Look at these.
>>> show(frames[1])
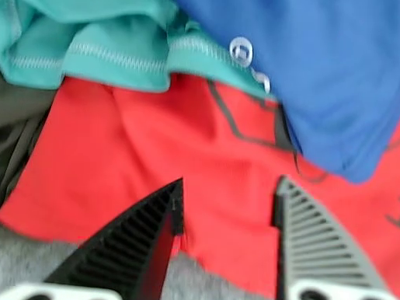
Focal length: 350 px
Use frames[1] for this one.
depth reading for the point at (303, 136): 203 millimetres.
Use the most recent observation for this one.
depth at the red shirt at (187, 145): 214 millimetres.
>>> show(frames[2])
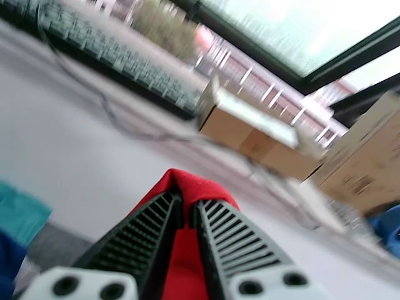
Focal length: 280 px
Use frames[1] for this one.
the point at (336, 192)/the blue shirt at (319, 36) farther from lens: The point at (336, 192).
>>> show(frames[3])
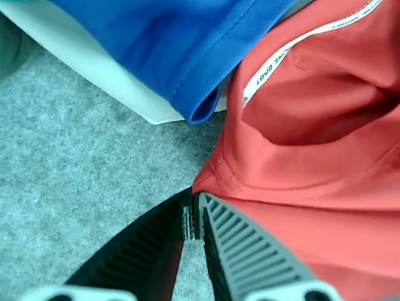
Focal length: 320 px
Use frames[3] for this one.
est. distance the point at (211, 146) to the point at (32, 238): 106 millimetres.
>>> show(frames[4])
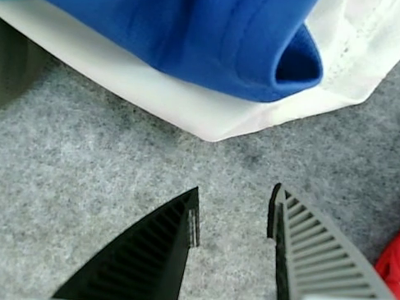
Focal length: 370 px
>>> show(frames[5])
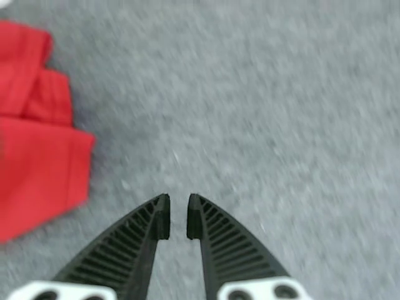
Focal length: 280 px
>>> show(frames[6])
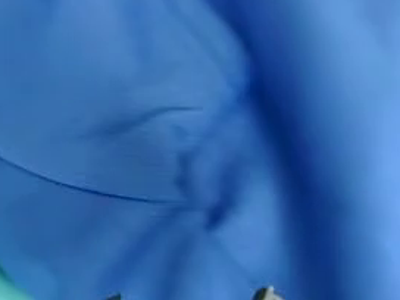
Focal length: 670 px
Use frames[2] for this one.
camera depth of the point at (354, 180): 459 millimetres.
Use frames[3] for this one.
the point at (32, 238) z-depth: 173 millimetres.
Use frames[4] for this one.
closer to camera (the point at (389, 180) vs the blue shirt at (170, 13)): The blue shirt at (170, 13).
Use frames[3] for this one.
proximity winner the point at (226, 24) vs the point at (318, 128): The point at (226, 24).
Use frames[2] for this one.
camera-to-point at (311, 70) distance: 876 millimetres.
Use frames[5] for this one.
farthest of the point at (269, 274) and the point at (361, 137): The point at (361, 137).
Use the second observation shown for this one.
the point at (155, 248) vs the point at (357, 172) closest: The point at (155, 248).
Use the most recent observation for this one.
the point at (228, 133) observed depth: 211 millimetres.
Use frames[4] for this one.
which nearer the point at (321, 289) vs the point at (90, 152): The point at (321, 289).
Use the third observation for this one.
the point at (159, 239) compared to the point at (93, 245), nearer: The point at (159, 239).
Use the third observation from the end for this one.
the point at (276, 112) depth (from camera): 118 millimetres.
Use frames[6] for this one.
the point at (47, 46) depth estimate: 206 millimetres.
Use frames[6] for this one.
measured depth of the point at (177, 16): 217 millimetres.
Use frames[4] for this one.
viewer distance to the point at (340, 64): 116 millimetres.
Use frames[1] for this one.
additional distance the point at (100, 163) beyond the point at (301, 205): 111 millimetres.
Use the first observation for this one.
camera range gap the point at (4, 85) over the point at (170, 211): 109 millimetres.
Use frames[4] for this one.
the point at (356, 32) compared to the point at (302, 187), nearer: The point at (356, 32).
